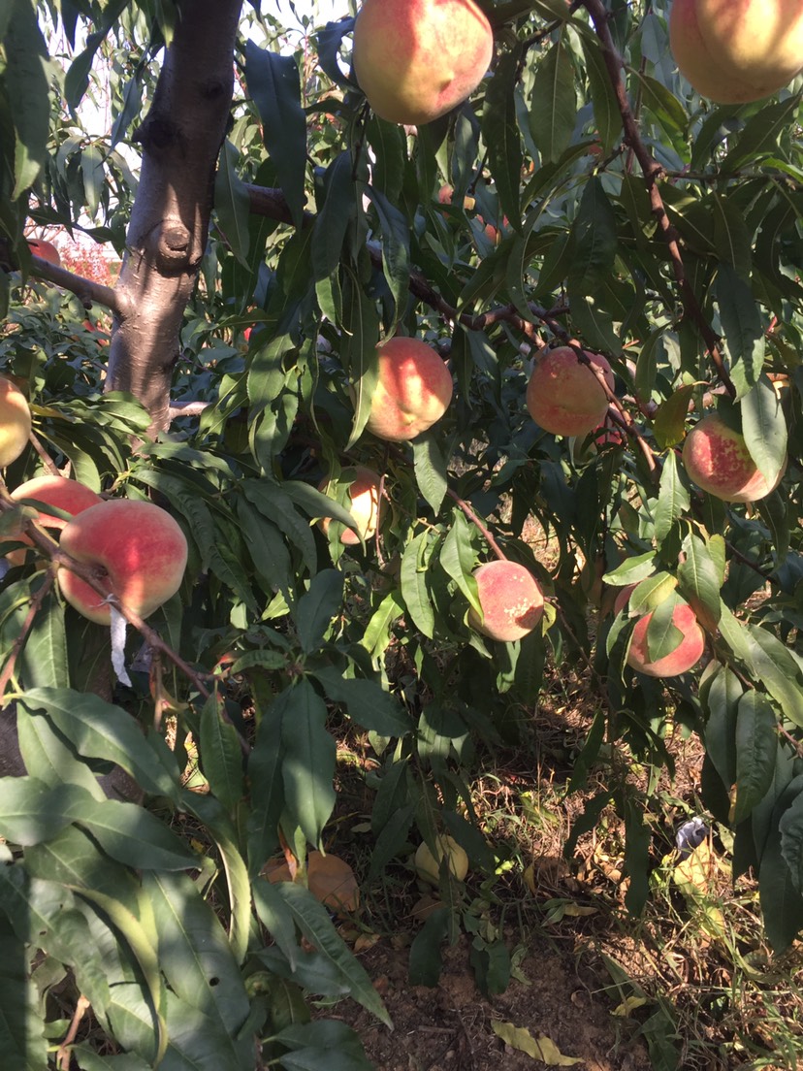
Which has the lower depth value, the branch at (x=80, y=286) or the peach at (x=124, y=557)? peach
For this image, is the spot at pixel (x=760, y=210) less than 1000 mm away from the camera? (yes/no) yes
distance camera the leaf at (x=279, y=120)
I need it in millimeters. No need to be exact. 778
